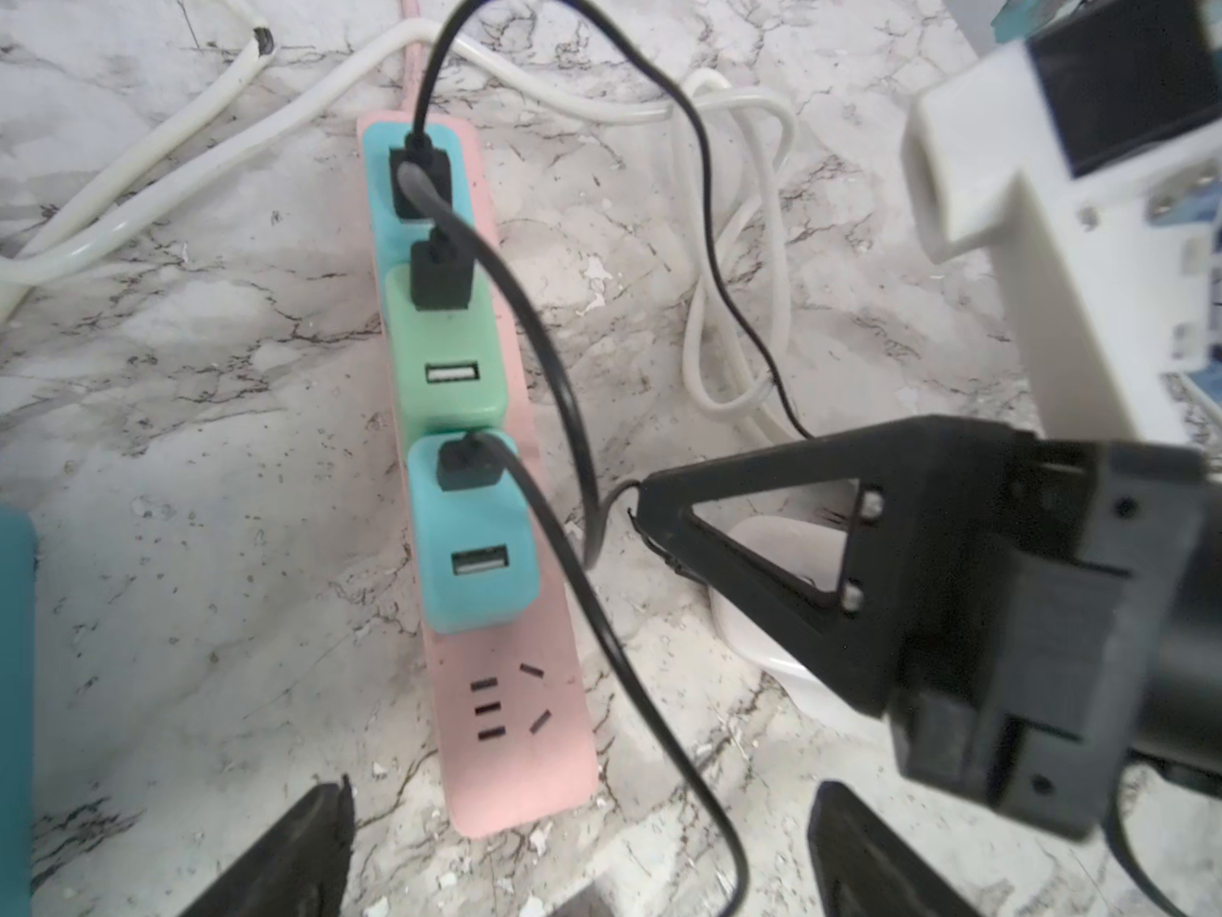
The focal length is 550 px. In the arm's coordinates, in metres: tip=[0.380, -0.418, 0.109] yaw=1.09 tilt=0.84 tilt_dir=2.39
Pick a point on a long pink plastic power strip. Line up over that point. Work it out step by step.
Long pink plastic power strip: pixel (508, 757)
Spot straight below the gripper: (507, 763)
Offset right in the picture ~ 0.000 m
Offset up in the picture ~ 0.001 m
Picture right, in the arm's axes = (cos(yaw), sin(yaw)) = (cos(1.09), sin(1.09)) = (0.462, 0.887)
Picture up, in the arm's axes = (-sin(yaw), cos(yaw)) = (-0.887, 0.462)
Move = offset right * picture right + offset up * picture up = 0.000 * (0.462, 0.887) + 0.001 * (-0.887, 0.462) = (-0.001, 0.000) m
Target = tip + move = (0.380, -0.418) + (-0.001, 0.000) = (0.379, -0.418) m
Length of the move = sqrt((-0.001)**2 + 0.000**2) = 0.001 m
Lined up already (within 0.02 m)? 0.001 < 0.02, so yes
